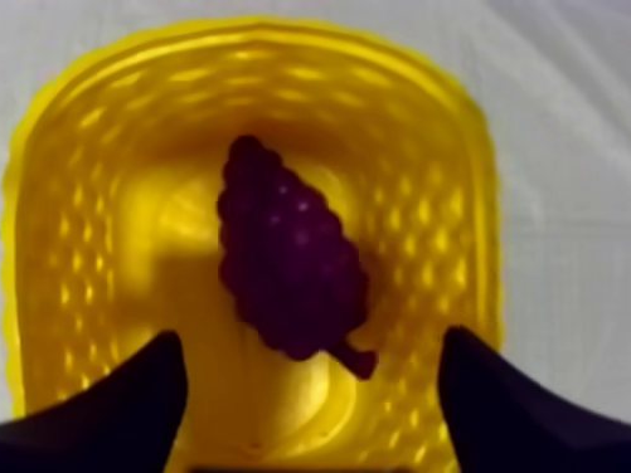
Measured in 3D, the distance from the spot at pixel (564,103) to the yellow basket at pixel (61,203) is 30.8 cm.
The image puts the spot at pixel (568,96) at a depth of 29.8 cm.
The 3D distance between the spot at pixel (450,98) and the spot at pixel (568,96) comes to 18.0 cm.
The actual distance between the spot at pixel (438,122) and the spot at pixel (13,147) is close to 15.9 cm.
